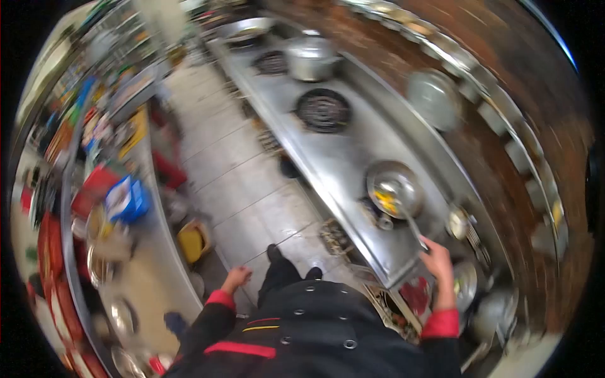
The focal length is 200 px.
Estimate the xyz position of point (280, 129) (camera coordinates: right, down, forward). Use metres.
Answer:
(-0.124, -0.310, 0.957)

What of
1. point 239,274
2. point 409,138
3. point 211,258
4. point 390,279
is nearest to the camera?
point 239,274

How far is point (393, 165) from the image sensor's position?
80.7 centimetres

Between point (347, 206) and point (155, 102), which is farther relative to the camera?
point (155, 102)

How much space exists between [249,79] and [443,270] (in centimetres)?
142.5

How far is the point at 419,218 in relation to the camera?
80.8cm

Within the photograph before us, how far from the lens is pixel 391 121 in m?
1.02

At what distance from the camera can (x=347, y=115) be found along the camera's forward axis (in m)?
1.06

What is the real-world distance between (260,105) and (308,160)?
1.486ft

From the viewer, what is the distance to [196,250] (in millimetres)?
1084

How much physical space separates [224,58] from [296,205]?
144.3 cm

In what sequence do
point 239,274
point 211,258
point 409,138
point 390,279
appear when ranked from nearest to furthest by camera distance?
point 239,274 < point 390,279 < point 409,138 < point 211,258

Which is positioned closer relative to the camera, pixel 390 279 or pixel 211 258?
pixel 390 279

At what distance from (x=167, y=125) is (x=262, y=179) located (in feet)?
3.60

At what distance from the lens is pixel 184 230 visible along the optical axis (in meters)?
1.10

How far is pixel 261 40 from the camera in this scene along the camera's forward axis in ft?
4.06

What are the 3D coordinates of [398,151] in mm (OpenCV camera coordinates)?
(565, -233, 1070)

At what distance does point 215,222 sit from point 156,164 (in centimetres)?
69.6

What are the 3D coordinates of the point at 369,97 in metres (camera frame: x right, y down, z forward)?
(0.392, -0.556, 1.036)

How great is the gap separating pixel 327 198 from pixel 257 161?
1202mm

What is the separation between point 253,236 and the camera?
1.53 meters

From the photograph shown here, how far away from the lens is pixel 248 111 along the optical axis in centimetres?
140.0
